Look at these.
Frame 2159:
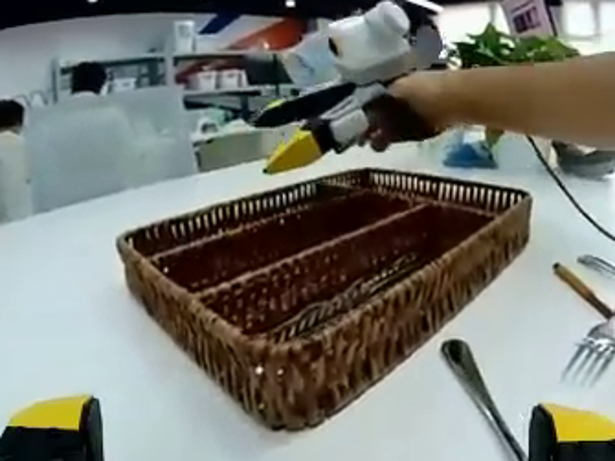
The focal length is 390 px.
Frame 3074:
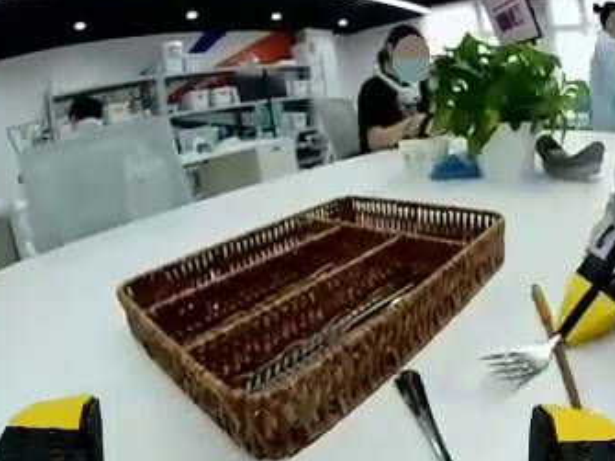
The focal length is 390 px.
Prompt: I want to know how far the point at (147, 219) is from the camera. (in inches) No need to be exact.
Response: 35 in

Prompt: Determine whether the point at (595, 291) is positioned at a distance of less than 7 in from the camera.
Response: No

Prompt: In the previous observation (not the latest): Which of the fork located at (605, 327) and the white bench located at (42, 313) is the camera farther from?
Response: The white bench

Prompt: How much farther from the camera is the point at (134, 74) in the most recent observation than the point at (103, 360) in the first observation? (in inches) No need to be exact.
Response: 177 in

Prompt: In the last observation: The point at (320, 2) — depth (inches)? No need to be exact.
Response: 203 in

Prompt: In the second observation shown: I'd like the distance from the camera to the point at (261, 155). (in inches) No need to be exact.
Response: 122 in

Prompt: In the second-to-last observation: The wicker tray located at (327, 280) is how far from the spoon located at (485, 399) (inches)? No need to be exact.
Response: 6 in

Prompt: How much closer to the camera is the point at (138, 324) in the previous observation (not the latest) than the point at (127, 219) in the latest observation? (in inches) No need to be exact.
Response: 26 in

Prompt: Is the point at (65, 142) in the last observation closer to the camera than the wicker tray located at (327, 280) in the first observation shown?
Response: No

